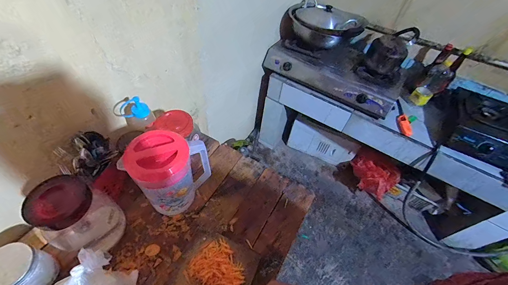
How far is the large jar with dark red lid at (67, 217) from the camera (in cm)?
51.8
